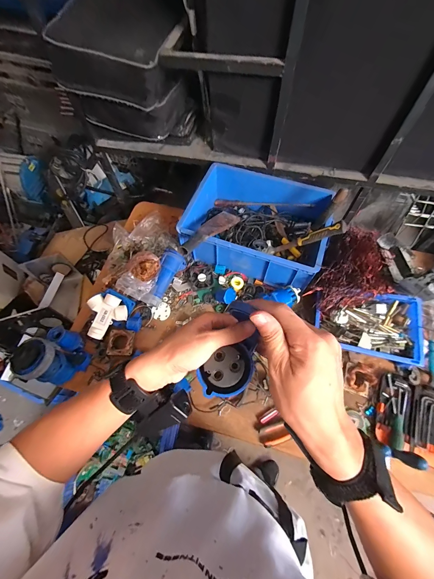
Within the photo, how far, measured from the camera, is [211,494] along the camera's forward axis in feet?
1.275

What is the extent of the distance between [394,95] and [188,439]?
1666mm

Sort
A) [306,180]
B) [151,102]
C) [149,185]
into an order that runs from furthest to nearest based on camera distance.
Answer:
[149,185], [306,180], [151,102]

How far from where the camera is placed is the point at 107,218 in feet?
5.147

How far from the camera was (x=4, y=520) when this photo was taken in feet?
0.776

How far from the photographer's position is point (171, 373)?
0.287 meters

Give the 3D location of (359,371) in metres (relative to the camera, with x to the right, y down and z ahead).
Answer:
(0.434, 0.251, 0.781)

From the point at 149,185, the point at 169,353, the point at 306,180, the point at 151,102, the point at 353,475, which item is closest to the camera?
the point at 353,475

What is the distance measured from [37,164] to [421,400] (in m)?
2.426

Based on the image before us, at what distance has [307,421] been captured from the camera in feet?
0.697

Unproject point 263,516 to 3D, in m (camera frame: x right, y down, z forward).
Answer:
(0.072, 0.350, 0.395)

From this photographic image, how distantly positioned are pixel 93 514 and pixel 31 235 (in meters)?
1.613

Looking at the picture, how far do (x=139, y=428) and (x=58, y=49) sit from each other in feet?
4.818

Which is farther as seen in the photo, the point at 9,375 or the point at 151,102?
the point at 9,375

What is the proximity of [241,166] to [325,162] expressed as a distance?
315 mm

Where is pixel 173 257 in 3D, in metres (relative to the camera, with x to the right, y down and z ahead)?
(-0.155, -0.113, 0.915)

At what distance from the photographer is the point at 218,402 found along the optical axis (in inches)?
31.20

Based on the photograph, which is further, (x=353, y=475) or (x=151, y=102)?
(x=151, y=102)

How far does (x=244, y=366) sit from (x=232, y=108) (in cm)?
90.4

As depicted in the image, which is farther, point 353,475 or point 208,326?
point 208,326

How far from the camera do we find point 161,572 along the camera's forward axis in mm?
247

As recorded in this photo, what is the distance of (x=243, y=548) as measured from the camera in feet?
1.010

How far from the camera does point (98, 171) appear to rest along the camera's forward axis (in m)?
1.523
